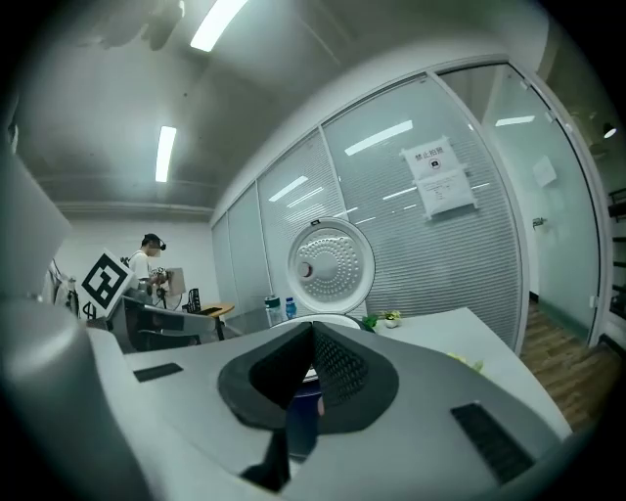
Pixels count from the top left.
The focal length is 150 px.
nearer the camera? pixel x=369, y=284 or pixel x=259, y=152

pixel x=369, y=284

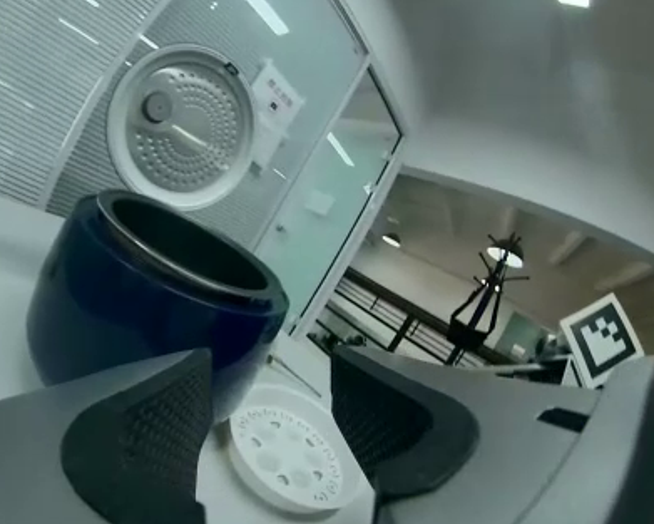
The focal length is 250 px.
nearer the camera? pixel x=76, y=198 or pixel x=52, y=354

pixel x=52, y=354

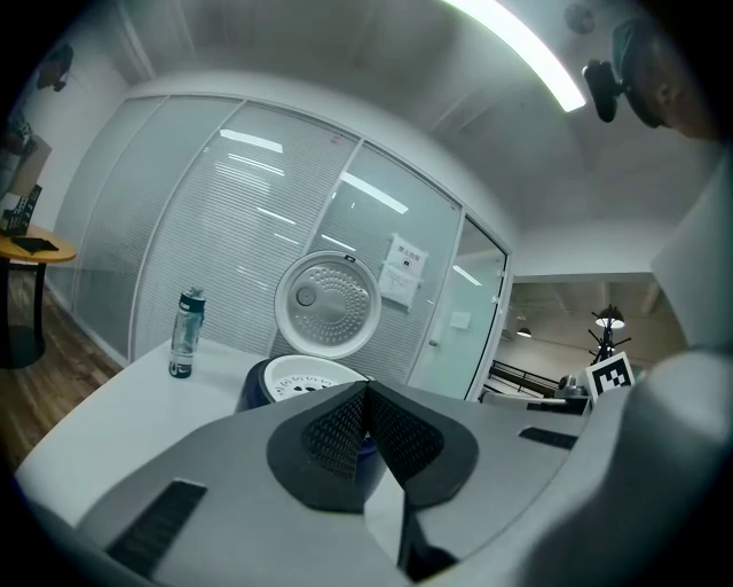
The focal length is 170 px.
nearer the camera? pixel x=348, y=306 or pixel x=304, y=250

pixel x=348, y=306

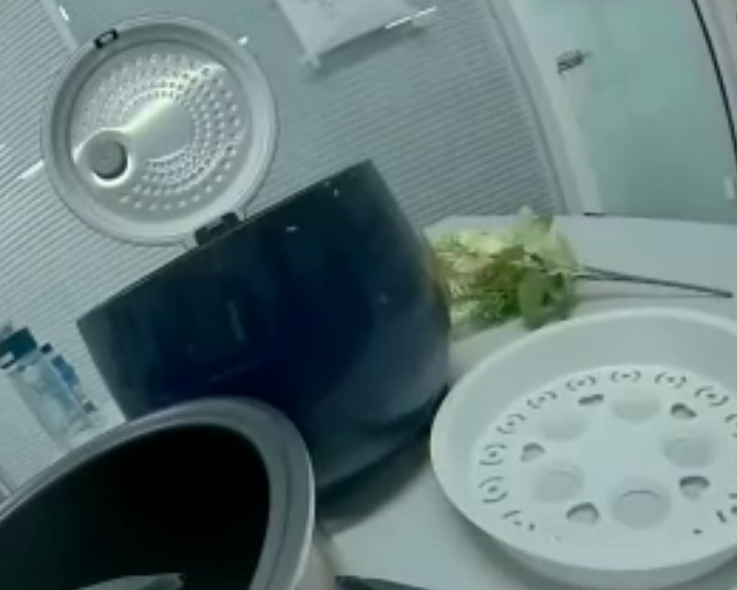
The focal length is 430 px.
nearer the camera? pixel x=154, y=7 or pixel x=403, y=15

pixel x=154, y=7

